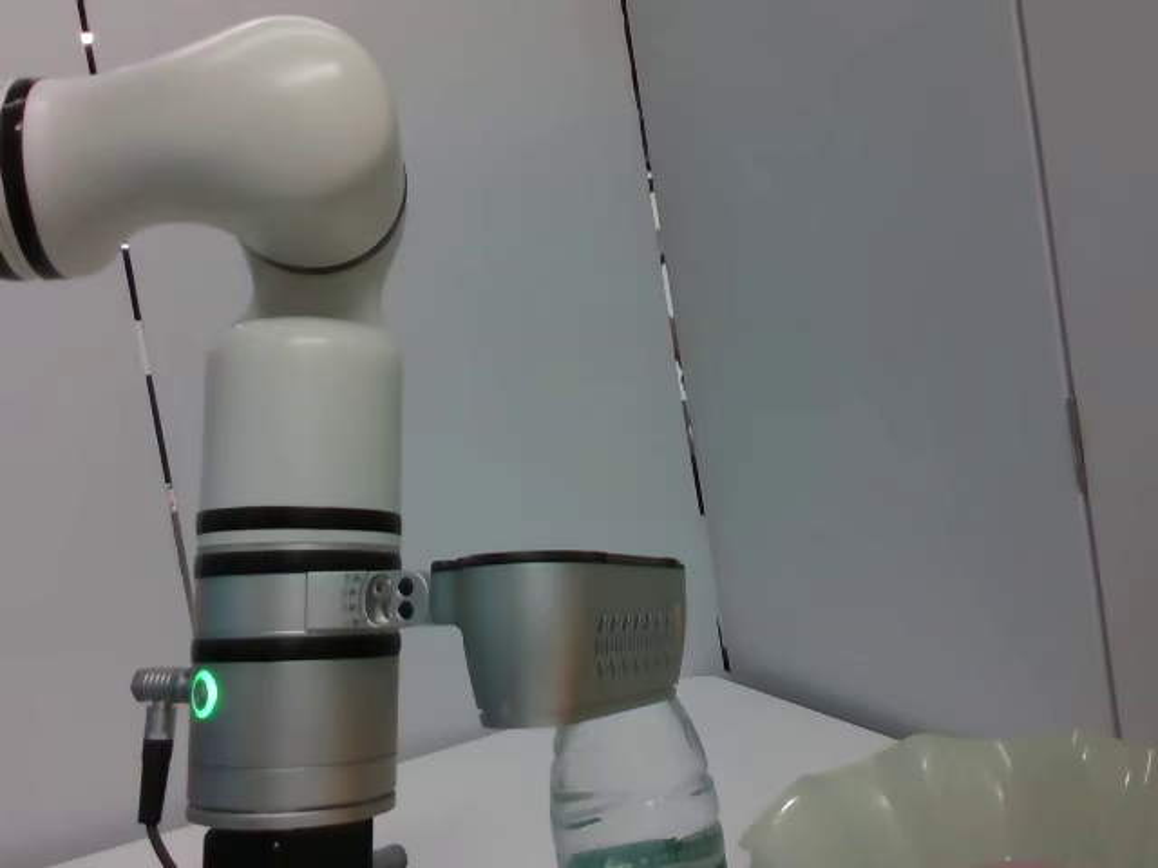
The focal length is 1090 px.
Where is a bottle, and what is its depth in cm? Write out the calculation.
Location: (625, 807)
Endpoints: (550, 783), (713, 783)
Size in pixels = 713 - 550 = 163 px
Real size ≈ 5.7 cm
Depth = focal length × real size / size in pixels = 1090 × 5.7 / 163 = 38.1 cm
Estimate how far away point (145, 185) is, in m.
0.323
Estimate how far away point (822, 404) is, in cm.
73.2
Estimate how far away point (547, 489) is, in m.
0.864
